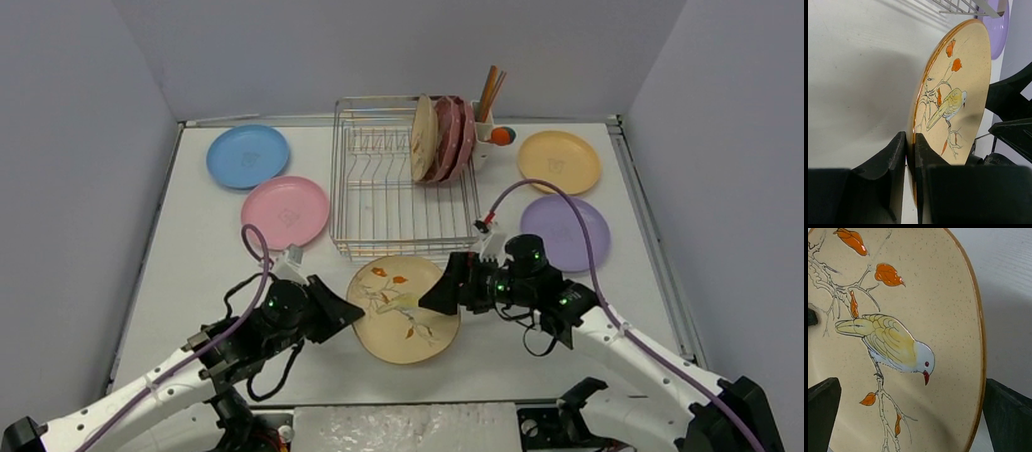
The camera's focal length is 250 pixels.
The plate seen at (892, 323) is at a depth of 0.169 metres.
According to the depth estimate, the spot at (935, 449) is 0.147 metres from the camera.
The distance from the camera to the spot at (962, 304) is 0.125 metres.
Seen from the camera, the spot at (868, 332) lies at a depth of 0.186 metres.
